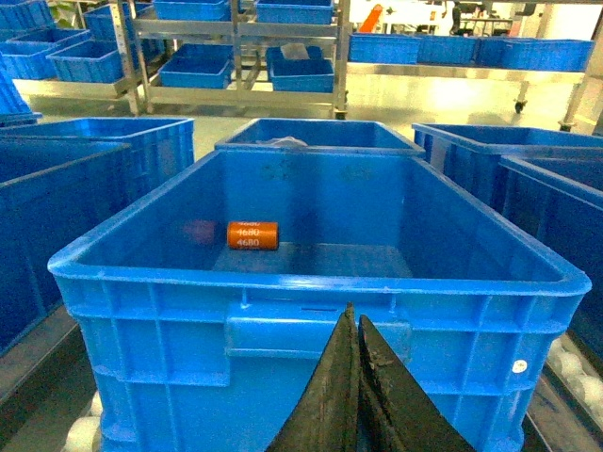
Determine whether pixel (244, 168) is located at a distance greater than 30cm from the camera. Yes
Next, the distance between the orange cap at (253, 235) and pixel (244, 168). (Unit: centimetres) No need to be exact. 11cm
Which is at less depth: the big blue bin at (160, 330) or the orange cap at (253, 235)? The big blue bin
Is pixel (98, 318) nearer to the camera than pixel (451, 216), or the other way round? Pixel (98, 318)
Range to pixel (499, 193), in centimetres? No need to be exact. 63cm
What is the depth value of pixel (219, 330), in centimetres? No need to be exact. 22cm
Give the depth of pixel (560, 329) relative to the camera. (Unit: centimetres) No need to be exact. 22cm
